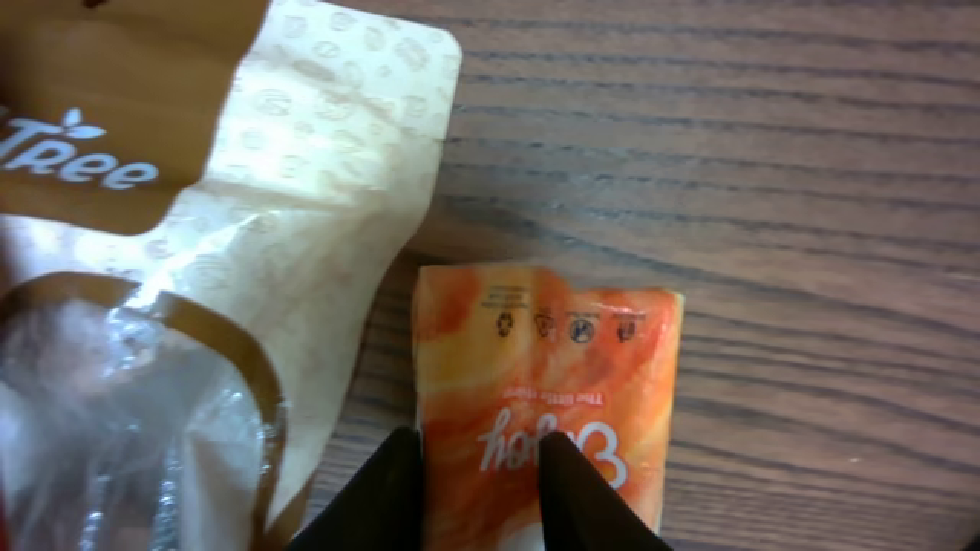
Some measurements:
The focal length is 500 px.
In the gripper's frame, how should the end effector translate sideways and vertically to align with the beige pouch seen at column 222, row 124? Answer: 0.053 metres left, 0.057 metres up.
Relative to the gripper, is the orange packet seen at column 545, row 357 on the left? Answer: No.
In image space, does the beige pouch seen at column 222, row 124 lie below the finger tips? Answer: No.
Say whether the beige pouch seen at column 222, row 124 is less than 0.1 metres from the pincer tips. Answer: Yes.
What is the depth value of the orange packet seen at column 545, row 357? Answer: 0.089 metres.
